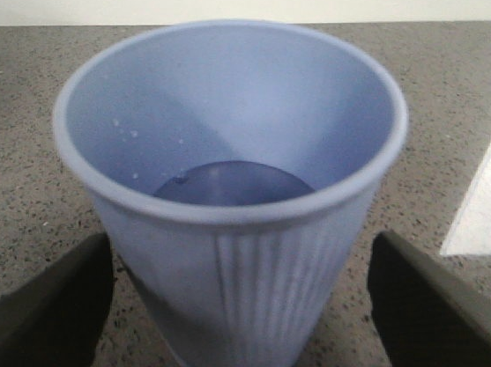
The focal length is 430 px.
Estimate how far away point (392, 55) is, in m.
0.335
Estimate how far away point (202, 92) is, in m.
0.134
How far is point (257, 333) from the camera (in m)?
0.102
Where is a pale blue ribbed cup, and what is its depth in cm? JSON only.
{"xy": [233, 281], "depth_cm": 8.4}
